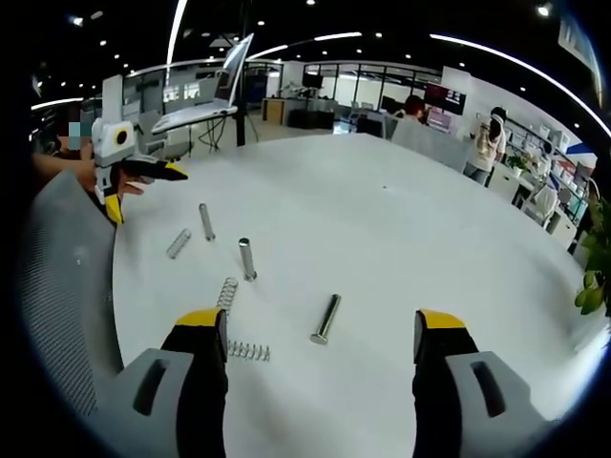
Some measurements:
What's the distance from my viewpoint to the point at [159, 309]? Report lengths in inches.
6.8 in
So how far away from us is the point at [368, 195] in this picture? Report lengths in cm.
44.2 cm
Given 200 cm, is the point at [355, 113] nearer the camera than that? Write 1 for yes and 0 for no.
0
